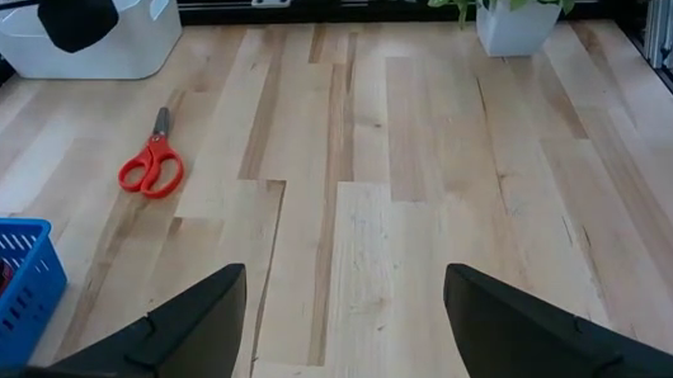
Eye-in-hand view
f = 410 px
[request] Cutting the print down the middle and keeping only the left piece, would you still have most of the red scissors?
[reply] yes
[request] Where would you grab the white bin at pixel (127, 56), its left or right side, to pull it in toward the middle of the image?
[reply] right
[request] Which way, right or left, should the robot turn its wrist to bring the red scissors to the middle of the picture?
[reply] left
